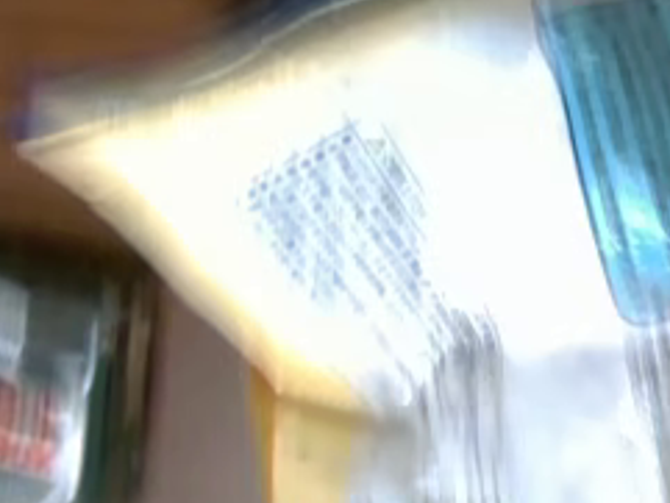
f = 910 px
The point at (15, 184) has a depth from the camera of 9.1 inches.
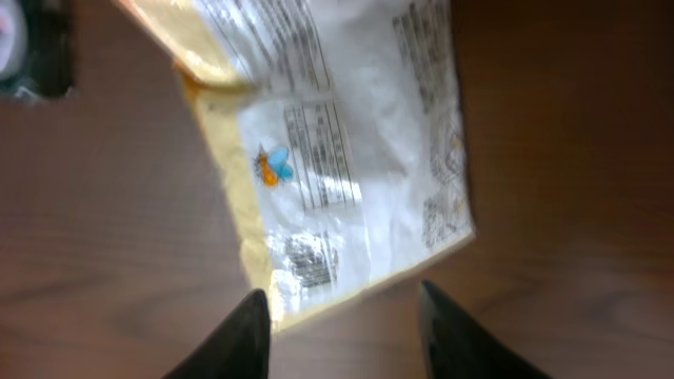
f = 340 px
The point at (258, 24) has a depth from the camera of 6.2 inches.
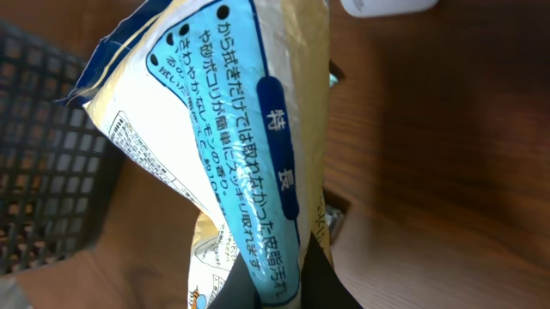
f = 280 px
The point at (516, 76) has a depth from the camera of 8.6 inches.
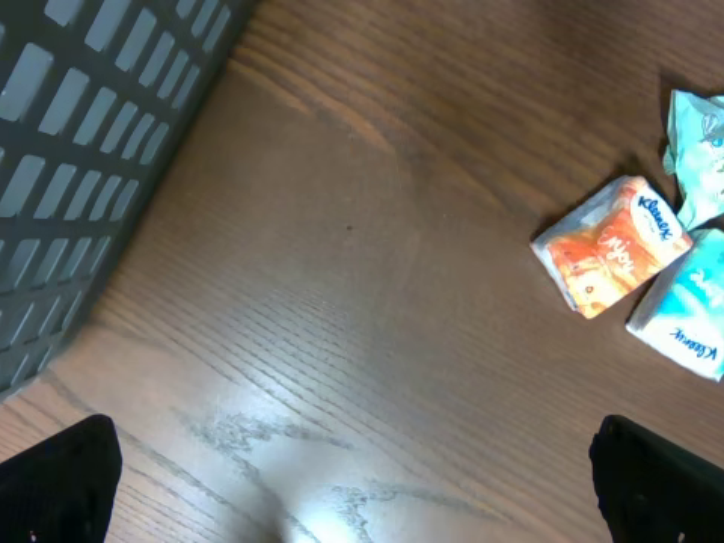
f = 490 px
The point at (466, 219) has a depth from the camera of 12.3 inches.
